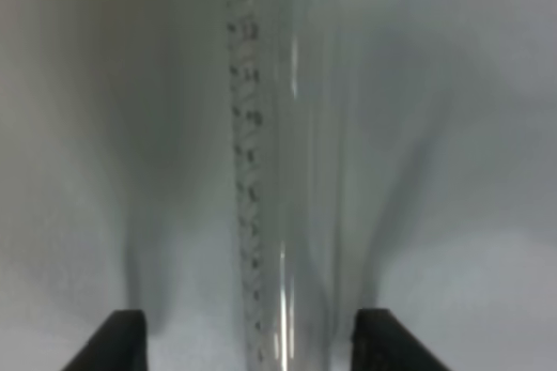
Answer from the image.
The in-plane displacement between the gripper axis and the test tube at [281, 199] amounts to 0.7 cm to the right and 2.7 cm up.
